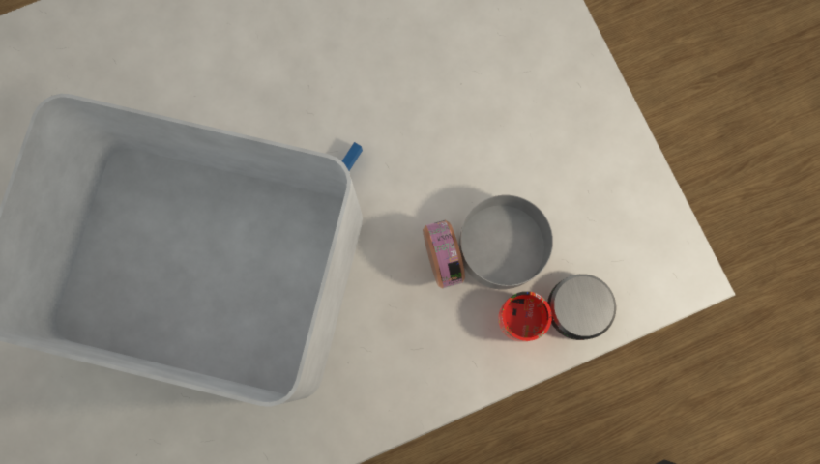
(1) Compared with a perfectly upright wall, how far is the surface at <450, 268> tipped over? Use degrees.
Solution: 55
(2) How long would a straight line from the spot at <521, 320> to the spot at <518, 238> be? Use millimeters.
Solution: 111
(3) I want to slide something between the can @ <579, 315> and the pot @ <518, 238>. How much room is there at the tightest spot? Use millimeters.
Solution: 29
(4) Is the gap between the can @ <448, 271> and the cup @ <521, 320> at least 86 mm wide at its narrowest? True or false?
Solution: false
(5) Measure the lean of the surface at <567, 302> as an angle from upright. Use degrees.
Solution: 90
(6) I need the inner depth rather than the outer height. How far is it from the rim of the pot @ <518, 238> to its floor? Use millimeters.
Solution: 52
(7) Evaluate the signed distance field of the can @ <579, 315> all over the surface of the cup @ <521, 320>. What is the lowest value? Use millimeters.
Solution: 5
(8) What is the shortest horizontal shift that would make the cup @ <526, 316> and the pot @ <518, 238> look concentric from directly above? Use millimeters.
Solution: 100
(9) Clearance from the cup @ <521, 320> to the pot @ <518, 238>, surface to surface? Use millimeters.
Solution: 9
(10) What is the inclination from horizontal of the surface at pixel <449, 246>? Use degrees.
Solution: 4
